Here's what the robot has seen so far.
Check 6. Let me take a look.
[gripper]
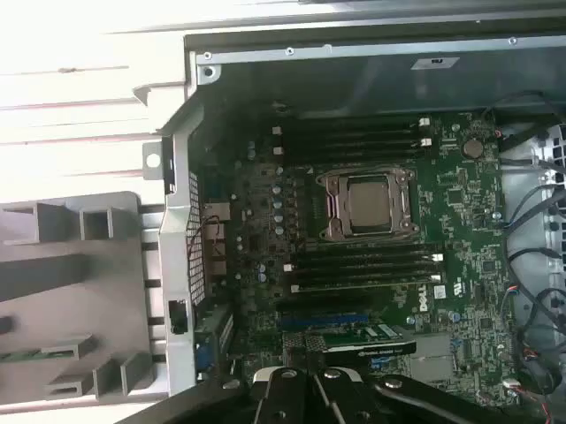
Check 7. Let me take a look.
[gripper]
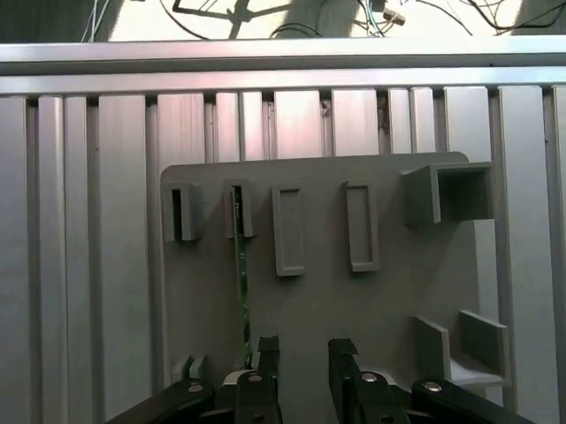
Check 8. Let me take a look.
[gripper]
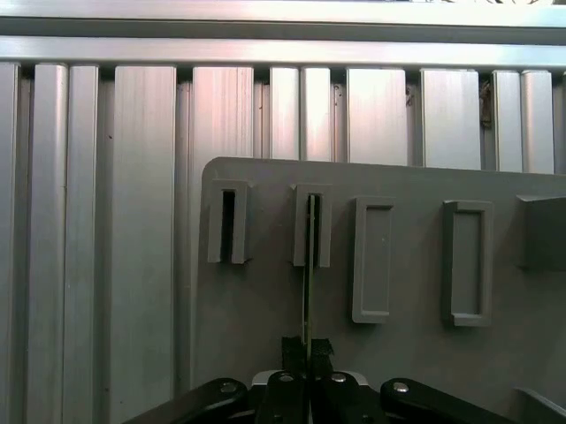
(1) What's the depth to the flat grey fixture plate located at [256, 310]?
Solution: 16.8 cm
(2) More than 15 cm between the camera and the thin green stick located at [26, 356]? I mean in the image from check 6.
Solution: yes
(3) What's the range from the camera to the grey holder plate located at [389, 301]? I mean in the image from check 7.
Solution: 23.0 cm
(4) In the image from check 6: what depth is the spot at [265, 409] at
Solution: 9.0 cm
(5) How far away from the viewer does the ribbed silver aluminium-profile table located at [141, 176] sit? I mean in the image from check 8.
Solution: 17.7 cm
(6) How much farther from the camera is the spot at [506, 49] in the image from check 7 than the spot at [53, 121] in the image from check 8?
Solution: 6.9 cm
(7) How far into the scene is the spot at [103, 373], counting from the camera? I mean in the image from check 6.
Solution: 33.1 cm
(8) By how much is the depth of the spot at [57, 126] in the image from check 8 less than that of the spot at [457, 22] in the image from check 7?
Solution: 93.0 cm
